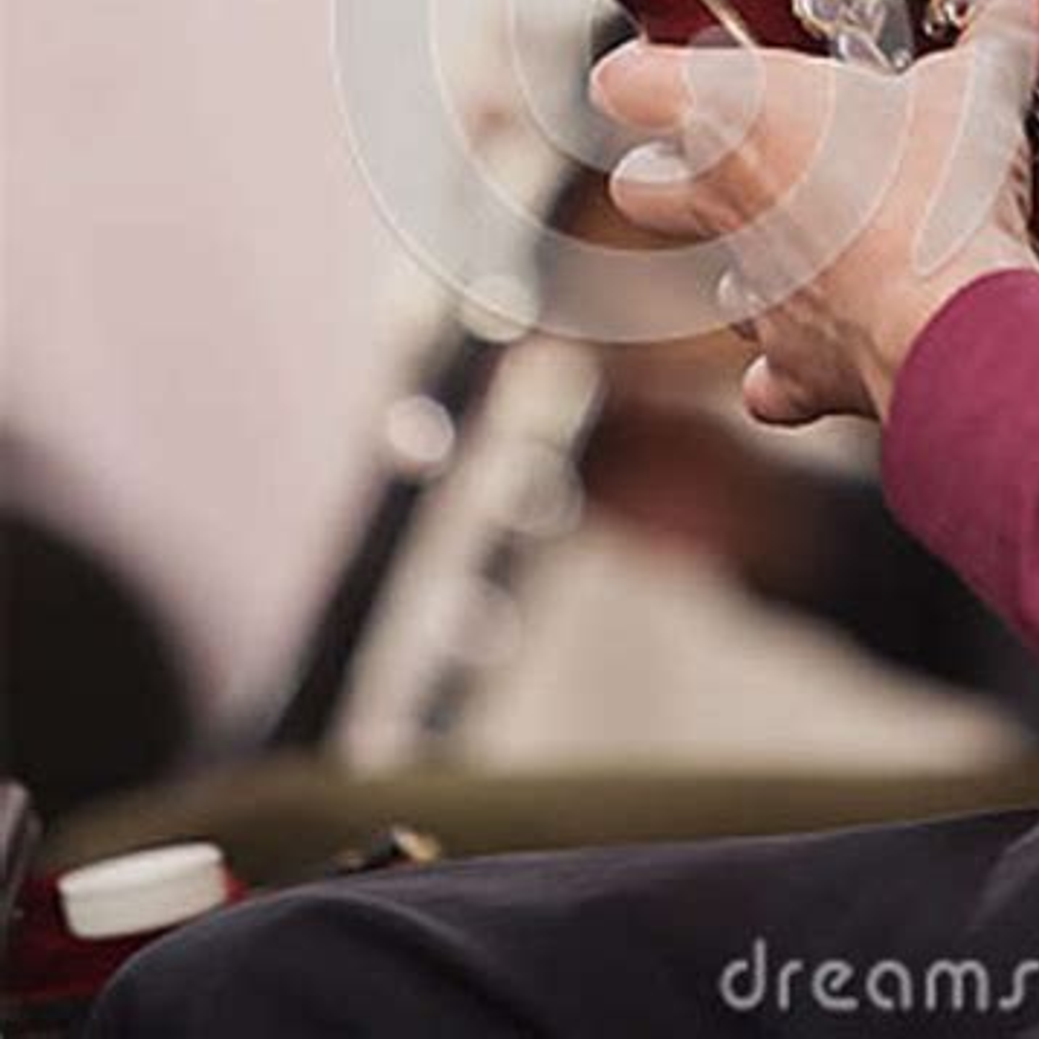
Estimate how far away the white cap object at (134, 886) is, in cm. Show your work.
Opposite edges: (60, 913), (230, 873)
Actual size ≈ 4.0 cm
Apparent size = √((230 - 60)² + (913 - 873)²) = 175 px
Focal length ≈ 9570 px
Depth = focal length × actual size / apparent size = 9570 × 4.0 / 175 = 218.7 cm
